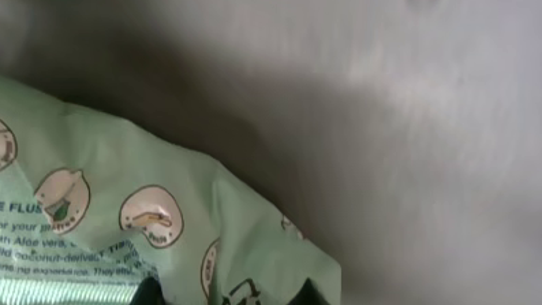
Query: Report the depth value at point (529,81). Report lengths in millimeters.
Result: 97 mm
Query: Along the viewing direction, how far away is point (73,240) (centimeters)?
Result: 8.2 cm
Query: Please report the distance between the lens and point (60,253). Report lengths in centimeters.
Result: 8.2 cm
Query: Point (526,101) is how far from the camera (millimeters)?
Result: 99 mm
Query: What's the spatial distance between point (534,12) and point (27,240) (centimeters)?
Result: 10.8 cm
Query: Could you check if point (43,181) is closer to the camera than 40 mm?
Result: no
